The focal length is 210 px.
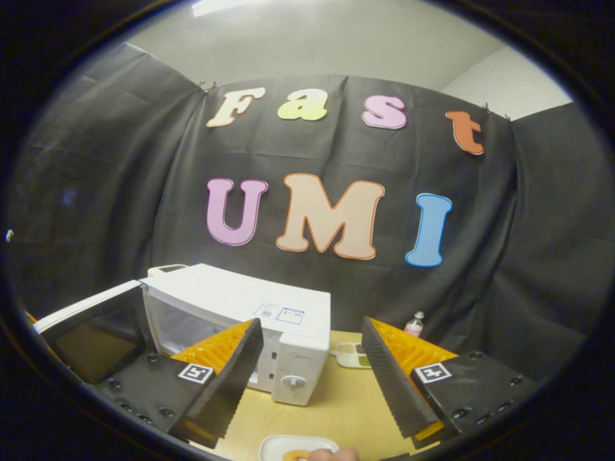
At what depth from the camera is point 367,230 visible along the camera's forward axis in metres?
0.726

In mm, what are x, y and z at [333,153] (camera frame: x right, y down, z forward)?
(99, -340, 748)

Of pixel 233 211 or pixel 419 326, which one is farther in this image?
pixel 233 211

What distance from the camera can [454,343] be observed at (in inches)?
25.84

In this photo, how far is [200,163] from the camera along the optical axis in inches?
32.58

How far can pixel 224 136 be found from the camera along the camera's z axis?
2.670 ft

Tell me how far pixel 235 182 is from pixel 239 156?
0.432 feet

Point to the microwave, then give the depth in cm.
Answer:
(245,307), 37.4 cm

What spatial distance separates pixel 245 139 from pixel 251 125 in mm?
91

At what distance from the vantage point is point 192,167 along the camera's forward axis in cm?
83.4

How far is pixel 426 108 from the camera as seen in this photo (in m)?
0.668

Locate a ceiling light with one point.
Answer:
(250, 4)

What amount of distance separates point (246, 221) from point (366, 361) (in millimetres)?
711

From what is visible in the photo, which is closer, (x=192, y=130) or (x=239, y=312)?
(x=239, y=312)

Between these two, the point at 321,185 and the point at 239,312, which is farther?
the point at 321,185

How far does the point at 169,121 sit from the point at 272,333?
1148 mm

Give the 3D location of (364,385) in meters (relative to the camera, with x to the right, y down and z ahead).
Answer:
(0.149, 0.477, 0.388)

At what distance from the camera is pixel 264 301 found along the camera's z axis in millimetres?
431

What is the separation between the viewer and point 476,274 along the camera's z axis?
0.644m
